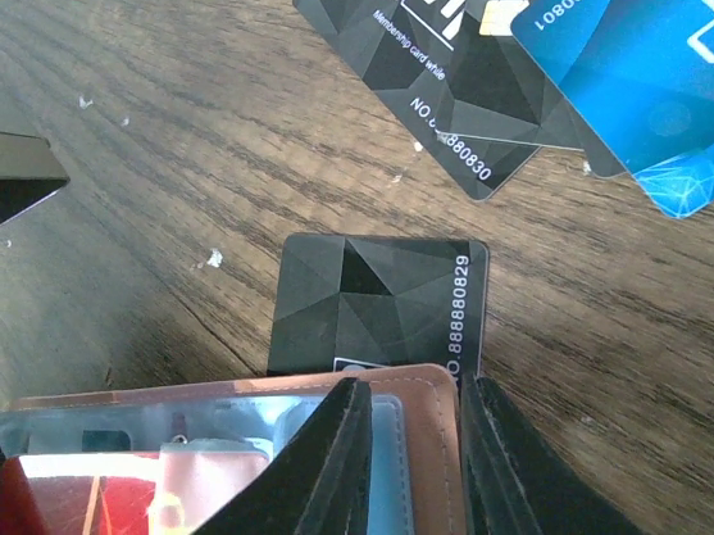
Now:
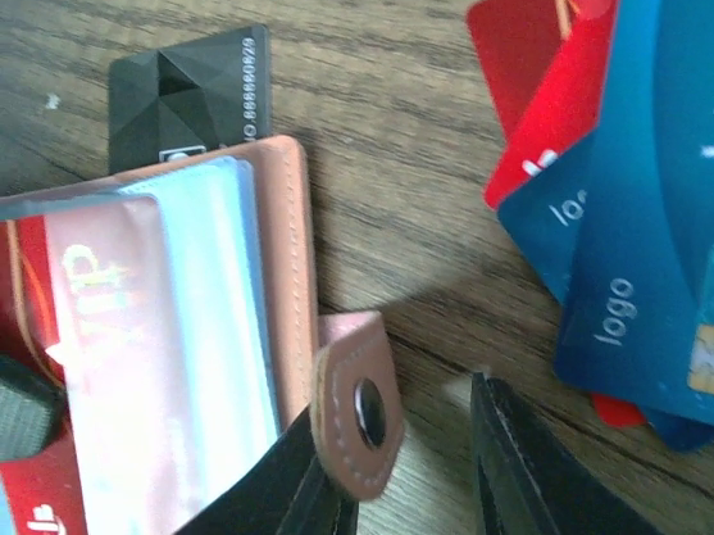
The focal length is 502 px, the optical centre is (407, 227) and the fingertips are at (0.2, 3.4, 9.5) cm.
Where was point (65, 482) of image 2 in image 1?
out of view
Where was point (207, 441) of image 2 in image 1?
out of view
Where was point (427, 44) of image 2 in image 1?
[713, 328]
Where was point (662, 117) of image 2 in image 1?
out of view
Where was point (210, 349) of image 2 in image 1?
out of view
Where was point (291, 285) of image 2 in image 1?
out of view
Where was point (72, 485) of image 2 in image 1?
out of view
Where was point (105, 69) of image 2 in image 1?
[279, 240]
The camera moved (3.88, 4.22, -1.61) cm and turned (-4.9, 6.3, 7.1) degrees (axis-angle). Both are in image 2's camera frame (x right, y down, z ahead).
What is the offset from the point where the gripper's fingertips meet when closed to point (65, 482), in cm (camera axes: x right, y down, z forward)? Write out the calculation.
In image 1: out of view, so can't triangulate
Estimated depth ≈ 12.2 cm
Right of the camera = (x - centre x) * depth / focal length = (65 - 407) * 12.2 / 502 = -8.3 cm
Down from the camera = (y - centre y) * depth / focal length = (482 - 227) * 12.2 / 502 = 6.2 cm
From the fingertips = (right, down, depth) - fingertips = (-8.3, 6.2, 12.2) - (0.2, 3.4, 9.5) = (-8.5, 2.8, 2.7) cm
Between the fingers? no
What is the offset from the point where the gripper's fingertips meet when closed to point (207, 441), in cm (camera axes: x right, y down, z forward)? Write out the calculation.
In image 1: out of view, so can't triangulate
Estimated depth ≈ 10.8 cm
Right of the camera = (x - centre x) * depth / focal length = (207 - 407) * 10.8 / 502 = -4.3 cm
Down from the camera = (y - centre y) * depth / focal length = (441 - 227) * 10.8 / 502 = 4.6 cm
From the fingertips = (right, down, depth) - fingertips = (-4.3, 4.6, 10.8) - (0.2, 3.4, 9.5) = (-4.5, 1.2, 1.3) cm
Between the fingers? maybe
